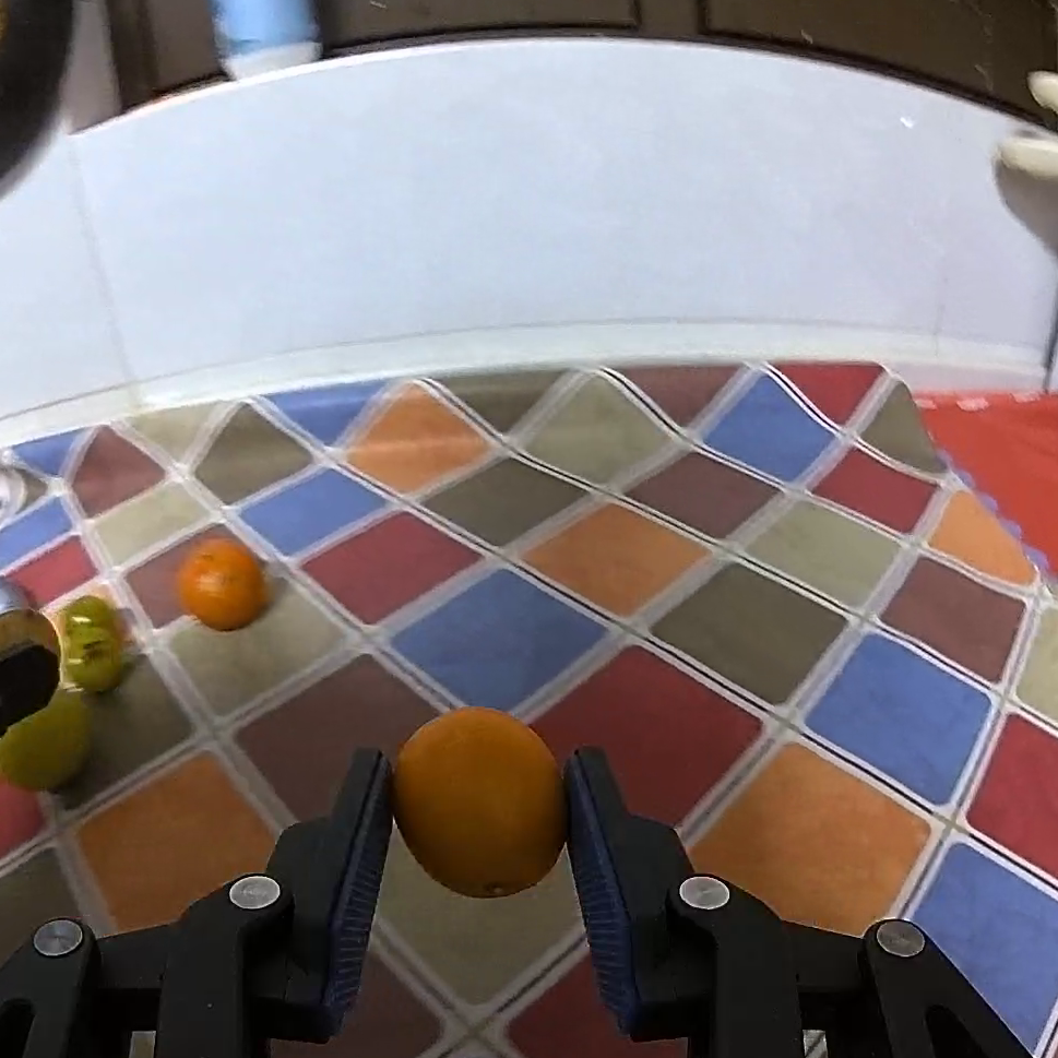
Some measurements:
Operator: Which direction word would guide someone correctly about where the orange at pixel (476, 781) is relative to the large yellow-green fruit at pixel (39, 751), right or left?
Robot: Right
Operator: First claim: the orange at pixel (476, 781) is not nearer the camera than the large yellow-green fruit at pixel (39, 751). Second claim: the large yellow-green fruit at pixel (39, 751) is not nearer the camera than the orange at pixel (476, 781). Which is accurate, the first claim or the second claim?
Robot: The second claim
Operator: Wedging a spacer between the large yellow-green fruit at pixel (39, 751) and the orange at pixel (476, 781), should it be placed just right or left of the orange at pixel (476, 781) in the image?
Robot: Left
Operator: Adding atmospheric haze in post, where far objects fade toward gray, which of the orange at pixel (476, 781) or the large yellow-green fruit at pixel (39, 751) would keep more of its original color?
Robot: The orange
